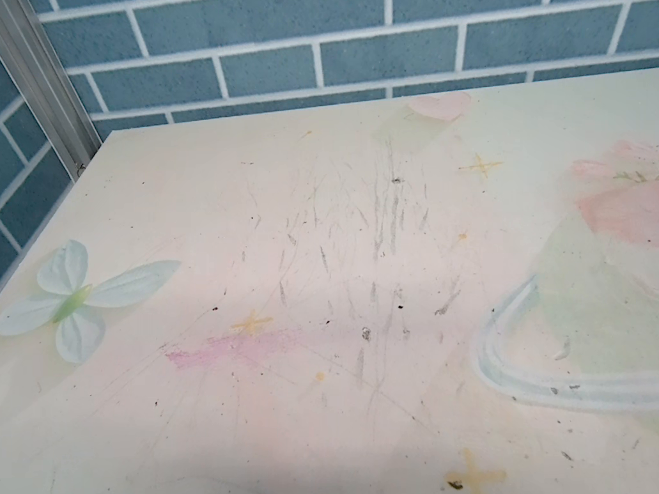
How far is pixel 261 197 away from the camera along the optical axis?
33.6cm

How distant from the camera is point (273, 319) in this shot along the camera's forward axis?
24.3cm

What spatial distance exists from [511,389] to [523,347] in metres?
0.03

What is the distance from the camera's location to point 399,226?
0.29m

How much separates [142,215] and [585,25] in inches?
15.36

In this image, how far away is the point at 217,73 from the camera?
1.425ft

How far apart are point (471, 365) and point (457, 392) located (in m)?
0.02

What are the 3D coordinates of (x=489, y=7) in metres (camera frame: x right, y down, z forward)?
(0.131, -0.178, 0.391)

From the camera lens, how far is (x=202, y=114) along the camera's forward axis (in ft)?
1.50

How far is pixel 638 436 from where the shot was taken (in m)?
0.17

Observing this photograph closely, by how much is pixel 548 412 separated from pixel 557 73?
0.33 metres

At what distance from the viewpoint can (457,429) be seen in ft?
0.60

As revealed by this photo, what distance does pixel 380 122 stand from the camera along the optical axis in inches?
15.43

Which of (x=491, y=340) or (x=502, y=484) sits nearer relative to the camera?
(x=502, y=484)

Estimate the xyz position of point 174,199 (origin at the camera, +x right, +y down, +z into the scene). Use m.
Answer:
(-0.123, -0.032, 0.349)

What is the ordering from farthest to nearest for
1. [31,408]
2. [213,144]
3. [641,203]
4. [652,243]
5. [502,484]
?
[213,144]
[641,203]
[652,243]
[31,408]
[502,484]

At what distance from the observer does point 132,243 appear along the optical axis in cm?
31.5

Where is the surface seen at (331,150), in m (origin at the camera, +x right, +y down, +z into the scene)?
(0.001, -0.070, 0.371)

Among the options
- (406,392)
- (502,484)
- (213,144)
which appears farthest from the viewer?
(213,144)

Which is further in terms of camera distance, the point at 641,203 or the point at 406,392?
the point at 641,203

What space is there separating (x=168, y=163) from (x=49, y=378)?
0.675 feet

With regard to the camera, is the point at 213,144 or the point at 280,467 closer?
the point at 280,467

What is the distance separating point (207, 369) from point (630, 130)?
33.8cm
